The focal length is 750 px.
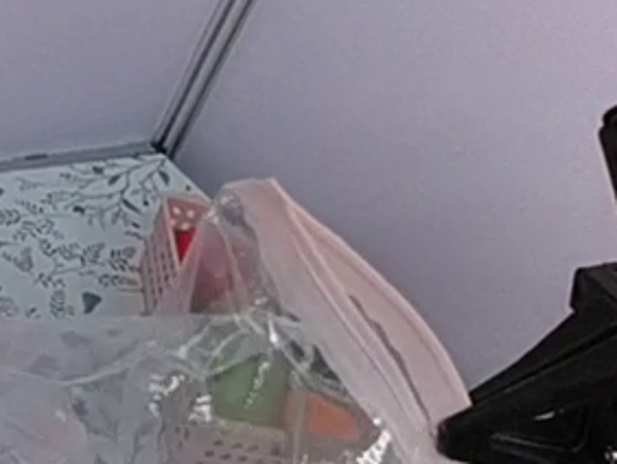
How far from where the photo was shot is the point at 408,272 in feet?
2.836

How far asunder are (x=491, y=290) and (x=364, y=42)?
1.033 ft

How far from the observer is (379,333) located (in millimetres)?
235

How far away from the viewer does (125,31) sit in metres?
0.815

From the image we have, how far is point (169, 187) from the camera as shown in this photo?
89.7 centimetres

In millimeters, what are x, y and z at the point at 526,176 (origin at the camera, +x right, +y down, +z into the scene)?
(232, -62, 775)

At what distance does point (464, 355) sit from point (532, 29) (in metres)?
0.367

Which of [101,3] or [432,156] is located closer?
[101,3]

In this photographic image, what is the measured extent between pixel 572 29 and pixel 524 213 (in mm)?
200

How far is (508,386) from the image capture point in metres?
0.245

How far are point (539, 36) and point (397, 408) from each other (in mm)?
609

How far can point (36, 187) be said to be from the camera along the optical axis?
759mm

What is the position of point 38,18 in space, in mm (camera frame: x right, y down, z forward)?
(-264, -220, 697)

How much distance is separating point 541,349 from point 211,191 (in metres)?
0.780

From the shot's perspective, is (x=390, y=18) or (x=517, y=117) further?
(x=390, y=18)

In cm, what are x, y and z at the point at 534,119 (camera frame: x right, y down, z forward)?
(23.9, -12.0, 76.0)

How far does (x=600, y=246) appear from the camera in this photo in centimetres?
74.0

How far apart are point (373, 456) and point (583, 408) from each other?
0.268 feet

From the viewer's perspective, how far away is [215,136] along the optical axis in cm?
98.7

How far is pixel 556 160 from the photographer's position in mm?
753
